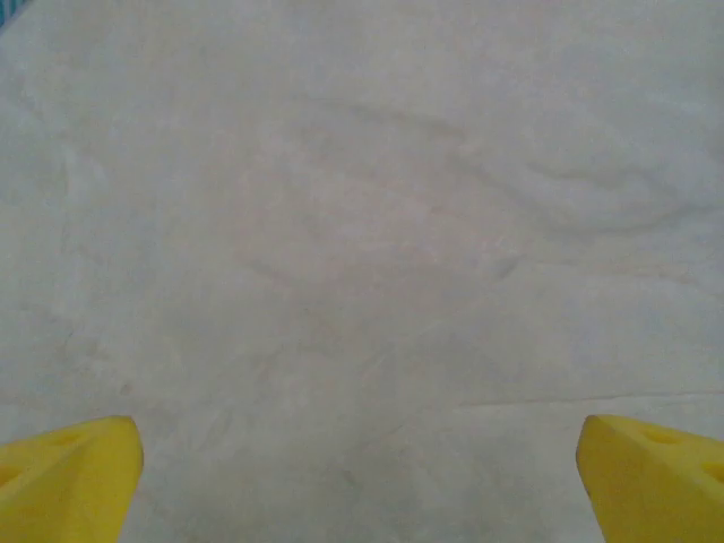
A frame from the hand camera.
The image puts the spot at pixel (197, 289) at a depth of 15.7 centimeters.
The estimated depth of the spot at pixel (620, 188) from the camera is 17.2 centimeters.
Between the spot at pixel (241, 66) and the spot at pixel (548, 515), the one more in the foreground is the spot at pixel (548, 515).
The depth of the spot at pixel (416, 489) is 12.9 centimeters.
Between the spot at pixel (360, 474) and the spot at pixel (620, 188), the distance is 14.4 centimeters.
The spot at pixel (360, 474) sits 13.1 centimeters from the camera.
The camera sees the spot at pixel (290, 425) at a depth of 13.7 centimeters.
The estimated distance from the spot at pixel (197, 289) to the spot at pixel (548, 515) is 13.1 centimeters.
